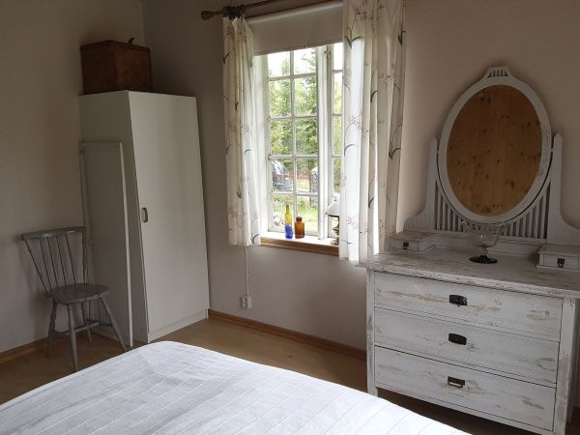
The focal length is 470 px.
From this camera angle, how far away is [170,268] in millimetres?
3402

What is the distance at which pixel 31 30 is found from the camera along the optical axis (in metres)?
3.09

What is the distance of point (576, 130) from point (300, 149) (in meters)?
1.64

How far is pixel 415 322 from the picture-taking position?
7.15ft

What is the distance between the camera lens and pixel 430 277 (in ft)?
6.84

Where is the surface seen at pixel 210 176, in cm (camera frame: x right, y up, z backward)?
(-61, 31, -358)

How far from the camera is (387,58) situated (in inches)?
100

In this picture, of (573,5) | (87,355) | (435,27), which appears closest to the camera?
(573,5)

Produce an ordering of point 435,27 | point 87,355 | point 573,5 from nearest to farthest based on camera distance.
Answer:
point 573,5 < point 435,27 < point 87,355

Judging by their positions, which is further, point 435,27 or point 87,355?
point 87,355

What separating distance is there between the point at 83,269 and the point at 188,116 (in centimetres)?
134

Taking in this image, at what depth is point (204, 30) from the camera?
11.2 feet

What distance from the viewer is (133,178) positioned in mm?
3106

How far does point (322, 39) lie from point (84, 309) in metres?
2.54

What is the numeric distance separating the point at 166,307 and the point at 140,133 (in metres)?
1.24

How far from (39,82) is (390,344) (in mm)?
2779

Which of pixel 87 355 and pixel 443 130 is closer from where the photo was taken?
pixel 443 130

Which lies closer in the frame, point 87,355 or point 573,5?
point 573,5

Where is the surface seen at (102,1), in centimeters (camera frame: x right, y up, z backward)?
(-137, 158, -347)

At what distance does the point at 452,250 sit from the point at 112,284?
2342 mm

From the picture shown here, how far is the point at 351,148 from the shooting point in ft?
8.90

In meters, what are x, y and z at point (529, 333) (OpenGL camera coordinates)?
(0.98, -0.48, -1.90)

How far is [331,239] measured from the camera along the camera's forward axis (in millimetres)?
3204
